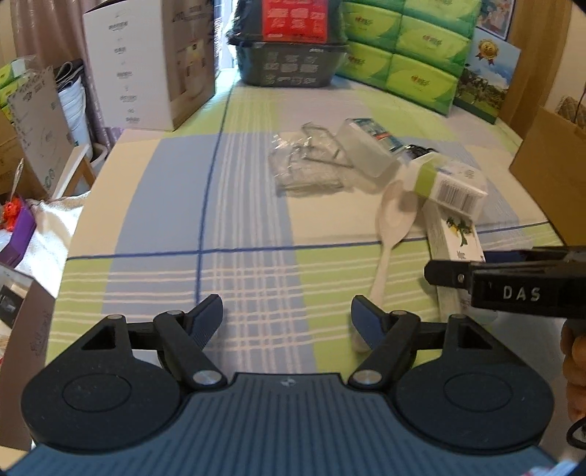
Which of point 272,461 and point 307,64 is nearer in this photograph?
point 272,461

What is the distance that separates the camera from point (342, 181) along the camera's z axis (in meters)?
0.26

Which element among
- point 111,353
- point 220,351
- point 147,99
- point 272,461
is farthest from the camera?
point 147,99

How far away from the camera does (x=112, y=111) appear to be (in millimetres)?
290

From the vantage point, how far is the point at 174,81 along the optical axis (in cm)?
26.6

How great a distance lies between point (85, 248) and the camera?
18.8cm

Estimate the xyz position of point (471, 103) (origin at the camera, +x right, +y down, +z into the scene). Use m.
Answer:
(0.407, -0.287, 0.455)

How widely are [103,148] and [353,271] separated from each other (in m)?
1.47

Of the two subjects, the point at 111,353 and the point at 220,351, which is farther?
the point at 220,351

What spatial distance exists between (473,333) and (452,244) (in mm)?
121

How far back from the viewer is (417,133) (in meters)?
0.35

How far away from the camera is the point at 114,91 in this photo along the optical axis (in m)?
0.27

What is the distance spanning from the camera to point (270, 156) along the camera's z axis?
0.28 meters

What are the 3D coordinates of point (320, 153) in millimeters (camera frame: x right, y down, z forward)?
(31, -75, 251)

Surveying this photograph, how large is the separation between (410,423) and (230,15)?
1.678ft

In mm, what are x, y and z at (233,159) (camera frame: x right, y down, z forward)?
(-56, -76, 274)

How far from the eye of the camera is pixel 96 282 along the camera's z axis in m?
0.17

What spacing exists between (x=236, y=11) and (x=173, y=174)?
0.30m

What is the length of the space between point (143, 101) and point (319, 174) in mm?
236

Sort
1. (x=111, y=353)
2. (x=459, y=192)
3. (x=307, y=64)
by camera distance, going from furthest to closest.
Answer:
(x=307, y=64) > (x=459, y=192) > (x=111, y=353)

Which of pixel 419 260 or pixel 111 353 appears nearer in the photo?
pixel 111 353

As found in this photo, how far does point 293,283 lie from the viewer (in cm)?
18.9

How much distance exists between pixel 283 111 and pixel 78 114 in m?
1.14
